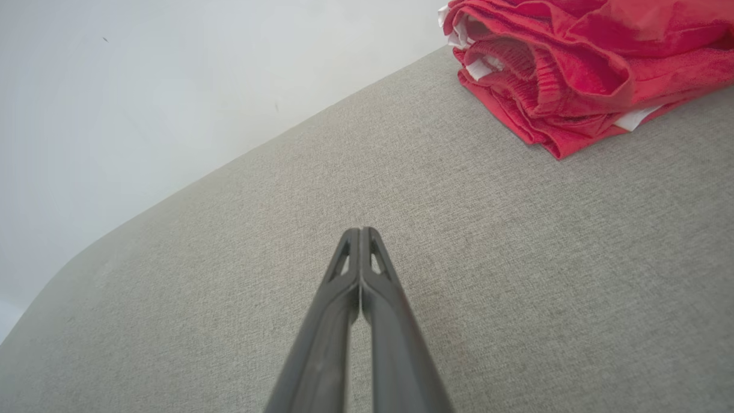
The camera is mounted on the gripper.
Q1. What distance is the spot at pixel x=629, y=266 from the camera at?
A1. approximately 13.0 cm

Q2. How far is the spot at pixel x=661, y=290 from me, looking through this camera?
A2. approximately 11.9 cm

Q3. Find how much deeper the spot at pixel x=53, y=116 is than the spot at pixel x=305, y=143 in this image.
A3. approximately 21.5 cm

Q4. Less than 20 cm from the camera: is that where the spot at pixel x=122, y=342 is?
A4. no

